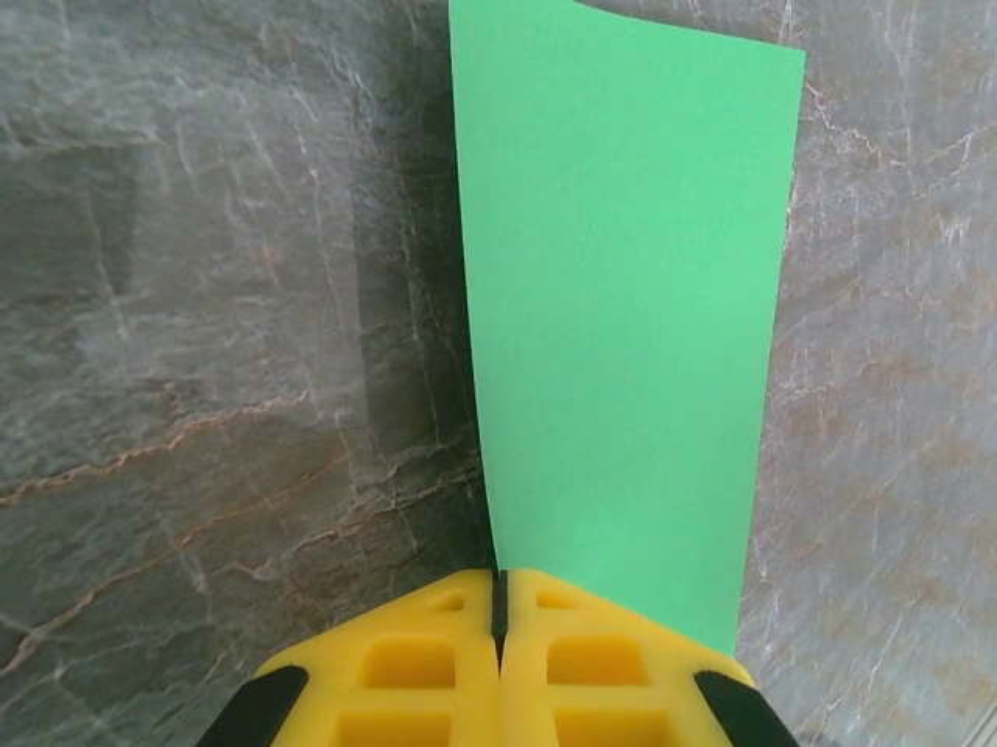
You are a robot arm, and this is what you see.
**Question:** Side of the green paper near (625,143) with respect to the end effector: left or right? Reply in plain English.
**Answer:** Right.

**Question:** What is the remaining forward travel for the fingers to reach the green paper? Round it. Reply in plain English.
**Answer:** The green paper is 5 centimetres ahead.

**Question:** Give the up/down error between the gripper's forward axis and the green paper, measured in the wrist camera view. Round it. Reply in plain English.
**Answer:** The green paper is 6 centimetres up.

